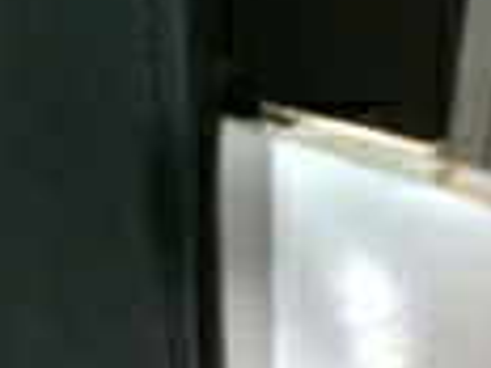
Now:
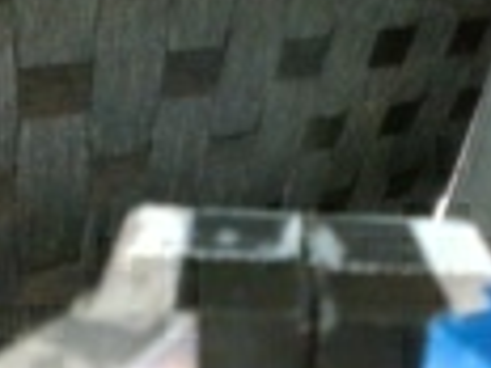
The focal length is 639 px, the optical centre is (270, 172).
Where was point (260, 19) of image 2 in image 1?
out of view
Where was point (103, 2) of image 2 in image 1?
out of view
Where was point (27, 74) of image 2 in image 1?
out of view
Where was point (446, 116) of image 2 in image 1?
[186, 153]
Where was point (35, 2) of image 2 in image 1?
out of view
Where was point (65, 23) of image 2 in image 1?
out of view
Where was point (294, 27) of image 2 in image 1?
out of view
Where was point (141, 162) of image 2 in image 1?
out of view
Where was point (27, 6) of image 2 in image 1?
out of view
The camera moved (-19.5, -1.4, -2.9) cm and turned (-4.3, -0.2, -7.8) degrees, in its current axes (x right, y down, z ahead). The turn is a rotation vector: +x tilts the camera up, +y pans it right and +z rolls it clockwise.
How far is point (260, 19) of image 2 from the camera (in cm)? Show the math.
In image 1: out of view, so can't triangulate
Estimated depth ≈ 34.6 cm
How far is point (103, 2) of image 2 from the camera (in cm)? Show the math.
In image 1: out of view, so can't triangulate
Estimated depth ≈ 29.3 cm
